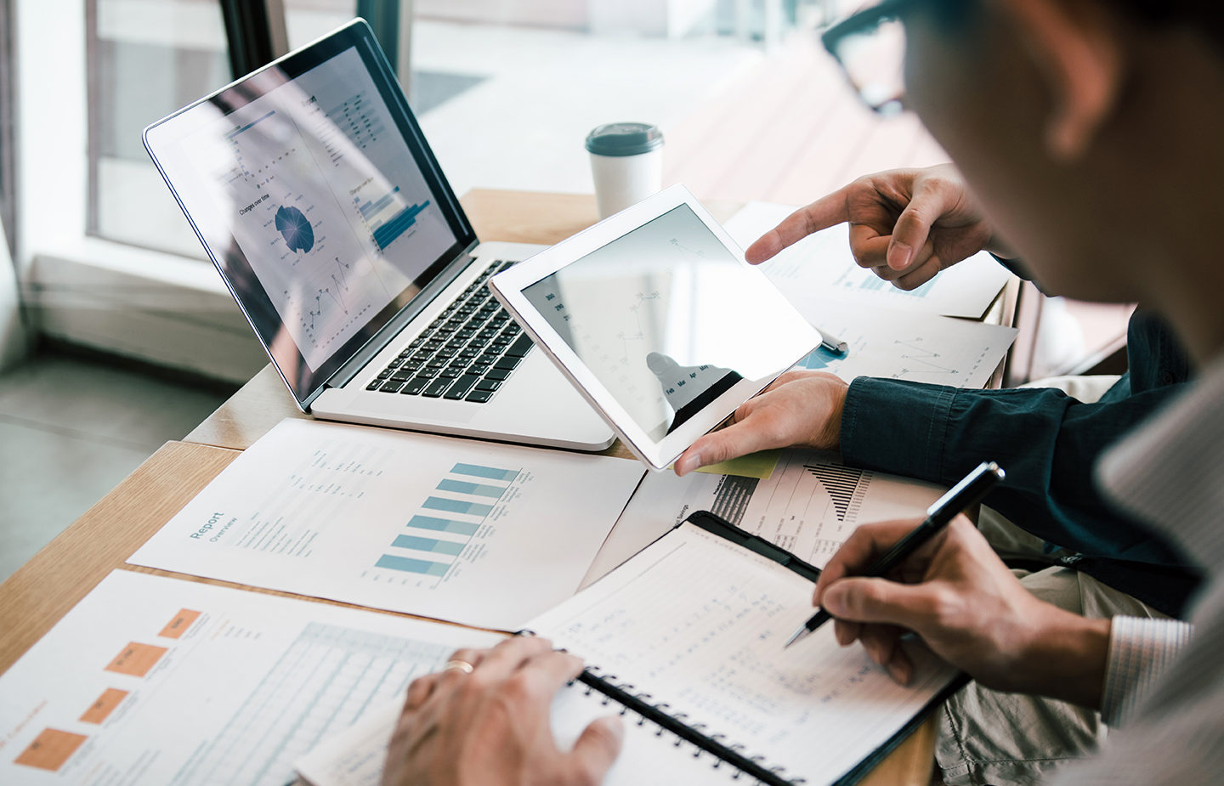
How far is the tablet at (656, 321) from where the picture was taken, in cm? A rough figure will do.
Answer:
80 centimetres
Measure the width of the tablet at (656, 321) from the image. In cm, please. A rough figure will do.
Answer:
18 centimetres
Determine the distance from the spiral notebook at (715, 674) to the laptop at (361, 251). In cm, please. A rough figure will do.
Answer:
44 centimetres
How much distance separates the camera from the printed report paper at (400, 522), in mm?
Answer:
762 millimetres
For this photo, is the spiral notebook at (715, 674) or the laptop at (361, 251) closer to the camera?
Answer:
The spiral notebook
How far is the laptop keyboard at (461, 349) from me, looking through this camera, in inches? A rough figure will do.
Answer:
36 inches
